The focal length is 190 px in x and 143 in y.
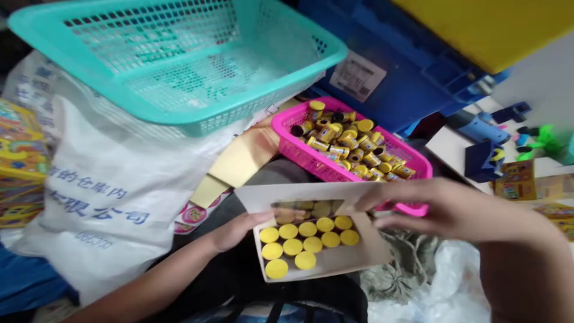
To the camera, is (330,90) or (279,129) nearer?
(279,129)

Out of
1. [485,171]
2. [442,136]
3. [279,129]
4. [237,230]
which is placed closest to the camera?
[237,230]

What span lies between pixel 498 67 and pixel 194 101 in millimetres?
455

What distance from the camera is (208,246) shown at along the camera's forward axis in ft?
0.81

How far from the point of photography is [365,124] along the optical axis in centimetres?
41.0

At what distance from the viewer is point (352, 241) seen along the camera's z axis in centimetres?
28.4

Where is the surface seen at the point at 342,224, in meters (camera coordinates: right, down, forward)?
(0.097, 0.145, 0.304)

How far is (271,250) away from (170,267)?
0.431 feet

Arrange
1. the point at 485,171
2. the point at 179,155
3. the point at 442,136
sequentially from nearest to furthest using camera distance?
the point at 179,155 < the point at 485,171 < the point at 442,136

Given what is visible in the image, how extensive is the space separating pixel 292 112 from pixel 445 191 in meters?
0.31

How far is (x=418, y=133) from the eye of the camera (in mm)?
893

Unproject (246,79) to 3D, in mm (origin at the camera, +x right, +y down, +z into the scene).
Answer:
(-72, -200, 391)

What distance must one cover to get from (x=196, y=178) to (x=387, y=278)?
0.61m

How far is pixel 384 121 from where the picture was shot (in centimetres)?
49.6

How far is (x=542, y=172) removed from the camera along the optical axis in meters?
0.46

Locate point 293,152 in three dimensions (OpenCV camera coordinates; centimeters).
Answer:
(1.5, -2.3, 39.0)

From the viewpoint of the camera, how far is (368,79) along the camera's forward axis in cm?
42.3

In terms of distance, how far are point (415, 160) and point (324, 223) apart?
328mm

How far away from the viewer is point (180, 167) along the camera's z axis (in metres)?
0.28

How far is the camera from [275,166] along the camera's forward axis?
394 mm

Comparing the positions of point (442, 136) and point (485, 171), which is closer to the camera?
point (485, 171)

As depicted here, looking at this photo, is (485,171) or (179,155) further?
(485,171)

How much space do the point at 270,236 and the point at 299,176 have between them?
157mm
